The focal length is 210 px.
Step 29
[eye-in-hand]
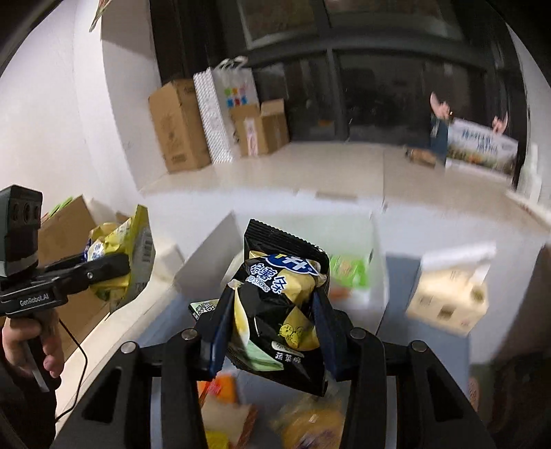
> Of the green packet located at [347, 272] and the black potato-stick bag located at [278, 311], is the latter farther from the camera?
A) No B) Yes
A) No
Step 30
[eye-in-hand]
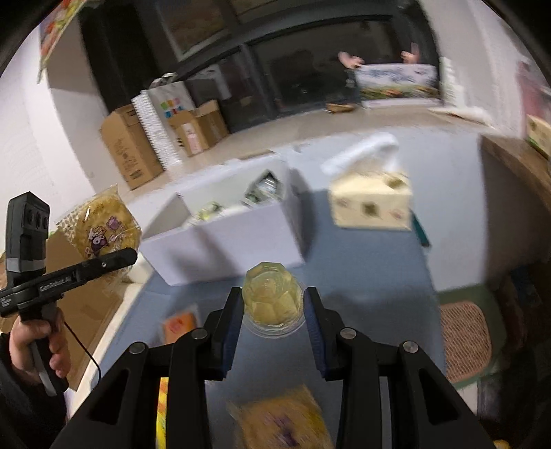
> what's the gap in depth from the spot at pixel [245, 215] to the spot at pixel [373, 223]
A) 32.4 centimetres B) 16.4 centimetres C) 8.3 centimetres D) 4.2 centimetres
D) 4.2 centimetres
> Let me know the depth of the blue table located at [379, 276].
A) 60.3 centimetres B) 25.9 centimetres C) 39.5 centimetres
B) 25.9 centimetres
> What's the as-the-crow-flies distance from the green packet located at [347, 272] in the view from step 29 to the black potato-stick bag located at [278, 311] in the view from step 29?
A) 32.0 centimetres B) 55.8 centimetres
A) 32.0 centimetres
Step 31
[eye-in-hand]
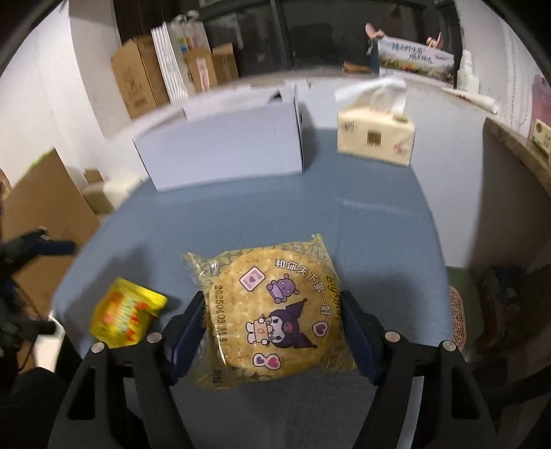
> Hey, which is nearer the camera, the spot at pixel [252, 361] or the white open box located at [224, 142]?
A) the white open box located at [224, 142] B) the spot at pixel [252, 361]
B) the spot at pixel [252, 361]
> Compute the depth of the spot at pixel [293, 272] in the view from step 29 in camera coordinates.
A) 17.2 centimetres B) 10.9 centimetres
B) 10.9 centimetres
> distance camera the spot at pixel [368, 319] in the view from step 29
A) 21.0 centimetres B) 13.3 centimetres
A) 21.0 centimetres
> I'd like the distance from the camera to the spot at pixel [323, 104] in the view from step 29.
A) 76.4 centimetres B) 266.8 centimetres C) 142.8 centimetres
A) 76.4 centimetres
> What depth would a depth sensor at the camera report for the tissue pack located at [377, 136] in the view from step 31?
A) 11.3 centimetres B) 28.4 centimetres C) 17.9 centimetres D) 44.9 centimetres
B) 28.4 centimetres
